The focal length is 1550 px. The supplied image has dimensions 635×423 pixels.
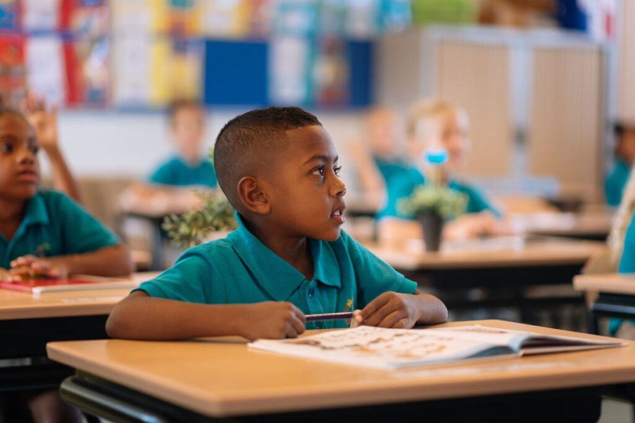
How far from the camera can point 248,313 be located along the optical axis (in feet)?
7.69

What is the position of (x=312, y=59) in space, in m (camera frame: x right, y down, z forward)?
(-0.04, -1.20, 12.20)

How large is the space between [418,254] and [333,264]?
2.66m

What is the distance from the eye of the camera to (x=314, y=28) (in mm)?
12174

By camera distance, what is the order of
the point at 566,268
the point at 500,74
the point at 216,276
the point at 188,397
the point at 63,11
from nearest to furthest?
the point at 188,397, the point at 216,276, the point at 566,268, the point at 63,11, the point at 500,74

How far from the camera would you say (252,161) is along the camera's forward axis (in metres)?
2.83

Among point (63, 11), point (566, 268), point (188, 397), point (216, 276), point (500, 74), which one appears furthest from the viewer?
point (500, 74)

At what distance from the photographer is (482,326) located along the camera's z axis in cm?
274

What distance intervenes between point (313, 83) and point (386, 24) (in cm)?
90

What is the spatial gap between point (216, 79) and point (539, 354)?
938 cm

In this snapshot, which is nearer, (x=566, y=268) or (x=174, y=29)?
(x=566, y=268)

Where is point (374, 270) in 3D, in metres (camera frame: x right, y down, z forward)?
(0.11, 0.11, 2.94)

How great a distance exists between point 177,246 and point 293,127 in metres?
1.33

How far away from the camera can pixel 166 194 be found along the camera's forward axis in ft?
32.9

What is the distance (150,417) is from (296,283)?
764 millimetres

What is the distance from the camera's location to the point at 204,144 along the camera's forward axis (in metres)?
11.3

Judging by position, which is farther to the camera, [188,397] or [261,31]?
[261,31]

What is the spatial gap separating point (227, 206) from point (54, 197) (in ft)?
2.13

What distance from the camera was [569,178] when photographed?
1374 centimetres

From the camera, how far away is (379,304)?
8.36 ft

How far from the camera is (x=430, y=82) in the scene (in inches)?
487

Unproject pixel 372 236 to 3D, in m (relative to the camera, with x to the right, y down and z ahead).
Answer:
(0.31, 0.14, 8.65)

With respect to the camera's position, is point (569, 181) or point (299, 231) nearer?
point (299, 231)
